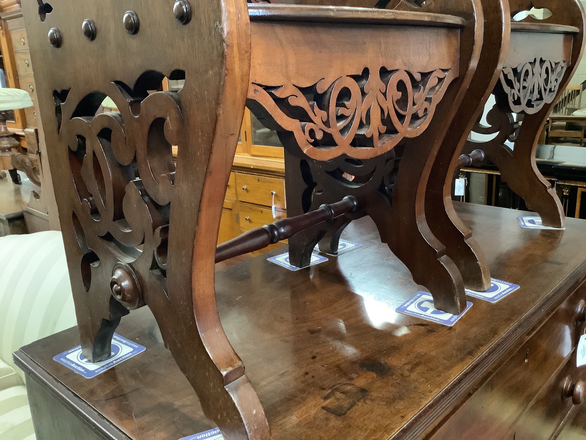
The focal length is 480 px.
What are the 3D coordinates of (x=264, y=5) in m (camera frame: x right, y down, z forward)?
(-0.03, -0.19, 0.42)

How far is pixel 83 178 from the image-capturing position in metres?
0.58

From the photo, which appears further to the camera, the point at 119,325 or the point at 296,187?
the point at 296,187

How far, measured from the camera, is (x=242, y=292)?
906 millimetres

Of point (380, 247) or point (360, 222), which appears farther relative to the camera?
point (360, 222)

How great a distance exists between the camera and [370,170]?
2.90 feet

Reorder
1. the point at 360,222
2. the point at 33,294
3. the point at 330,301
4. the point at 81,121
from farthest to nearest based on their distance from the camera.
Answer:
the point at 360,222 → the point at 33,294 → the point at 330,301 → the point at 81,121

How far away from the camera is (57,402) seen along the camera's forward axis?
652 mm

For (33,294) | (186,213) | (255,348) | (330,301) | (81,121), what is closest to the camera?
(186,213)

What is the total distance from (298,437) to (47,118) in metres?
0.50

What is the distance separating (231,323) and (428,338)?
315mm

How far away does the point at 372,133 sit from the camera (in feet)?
1.83

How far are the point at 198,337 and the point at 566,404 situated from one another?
3.31 feet

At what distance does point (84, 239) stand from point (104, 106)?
40.3 inches

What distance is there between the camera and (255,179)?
267cm

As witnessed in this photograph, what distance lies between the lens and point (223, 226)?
300 cm

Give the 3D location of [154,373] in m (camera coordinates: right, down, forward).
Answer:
(-0.19, 0.21, 0.66)

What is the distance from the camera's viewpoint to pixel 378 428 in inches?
21.0

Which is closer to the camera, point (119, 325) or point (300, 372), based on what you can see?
point (300, 372)

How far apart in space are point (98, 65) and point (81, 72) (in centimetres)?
4

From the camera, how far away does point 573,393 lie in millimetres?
1050

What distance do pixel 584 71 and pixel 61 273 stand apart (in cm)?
231

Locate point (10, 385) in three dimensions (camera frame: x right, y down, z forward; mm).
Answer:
(-692, 406, 1170)
